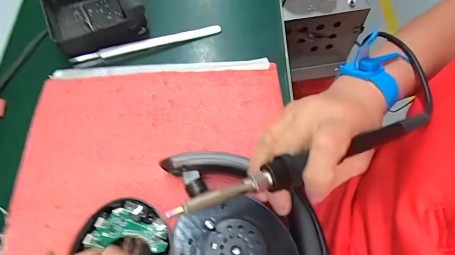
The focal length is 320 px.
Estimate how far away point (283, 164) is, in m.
0.207
